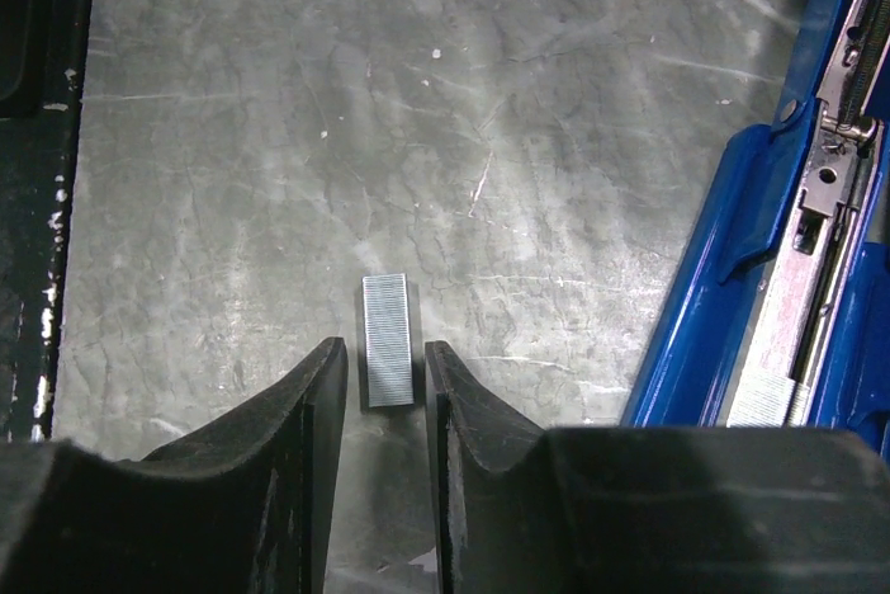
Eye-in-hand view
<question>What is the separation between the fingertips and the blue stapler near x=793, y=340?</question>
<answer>97 millimetres</answer>
